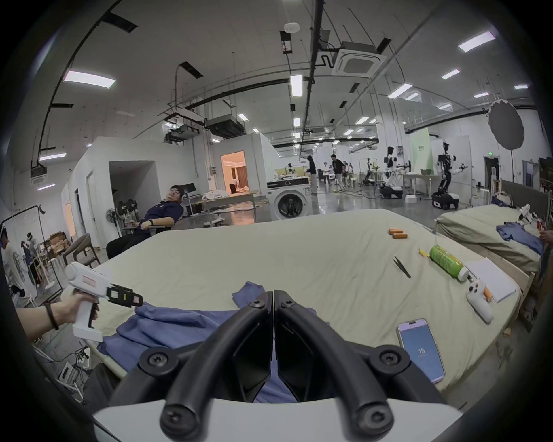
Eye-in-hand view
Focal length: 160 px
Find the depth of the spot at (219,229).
approx. 1.21 metres
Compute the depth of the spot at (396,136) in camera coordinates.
approx. 5.06 metres
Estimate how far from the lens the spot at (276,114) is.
approx. 7.95 metres
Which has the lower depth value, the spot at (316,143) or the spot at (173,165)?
the spot at (173,165)
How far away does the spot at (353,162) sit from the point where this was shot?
approx. 7.34 metres
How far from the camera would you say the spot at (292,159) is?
approx. 8.32 metres
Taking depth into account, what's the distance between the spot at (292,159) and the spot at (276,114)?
approx. 2.87 metres
